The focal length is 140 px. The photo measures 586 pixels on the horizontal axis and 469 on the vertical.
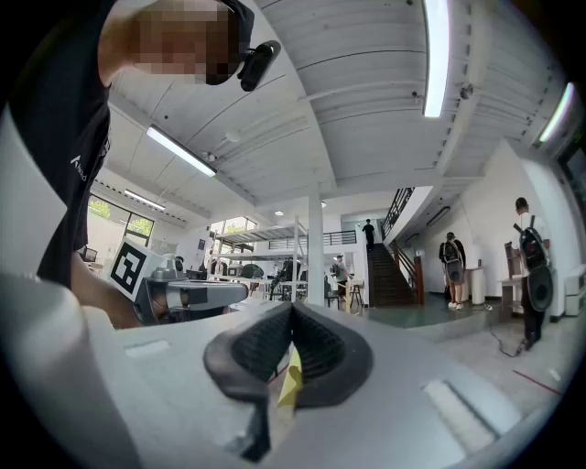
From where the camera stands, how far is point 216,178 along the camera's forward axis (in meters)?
2.57

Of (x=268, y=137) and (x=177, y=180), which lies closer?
(x=268, y=137)

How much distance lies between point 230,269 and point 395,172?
4.00 m

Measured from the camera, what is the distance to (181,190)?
10.339 ft

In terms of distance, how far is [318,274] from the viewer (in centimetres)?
242.0

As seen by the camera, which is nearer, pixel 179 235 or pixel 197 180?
pixel 197 180

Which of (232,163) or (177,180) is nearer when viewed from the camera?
(232,163)

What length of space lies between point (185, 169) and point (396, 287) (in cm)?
724.5

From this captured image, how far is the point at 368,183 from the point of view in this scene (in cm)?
258.6

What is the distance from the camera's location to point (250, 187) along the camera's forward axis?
317.8 centimetres

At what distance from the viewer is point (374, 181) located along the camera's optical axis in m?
2.54

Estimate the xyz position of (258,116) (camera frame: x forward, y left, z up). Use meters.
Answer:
(1.597, 0.497, 1.651)

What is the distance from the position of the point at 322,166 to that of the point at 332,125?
864 mm

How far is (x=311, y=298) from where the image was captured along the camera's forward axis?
2.34m

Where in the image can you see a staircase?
(389, 274)

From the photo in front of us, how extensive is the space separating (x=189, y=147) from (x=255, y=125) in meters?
1.35

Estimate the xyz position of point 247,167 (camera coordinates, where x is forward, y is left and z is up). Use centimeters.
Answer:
(255.5, 92.4, 132.1)

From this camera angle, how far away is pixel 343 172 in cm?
264.6
